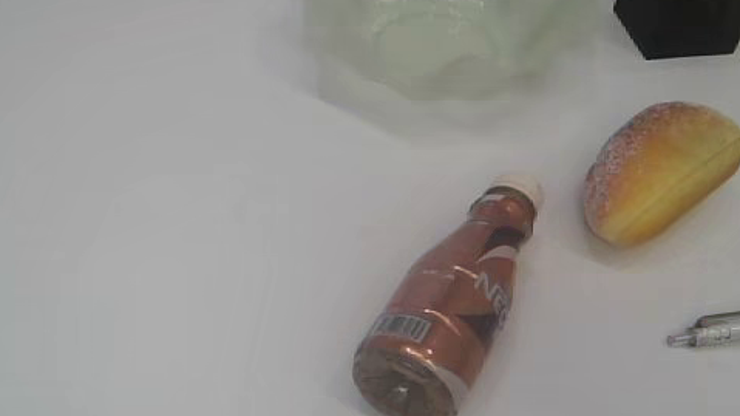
Query: Would you mind estimating how wide the coffee is? Roughly is fine.
Result: 5 centimeters
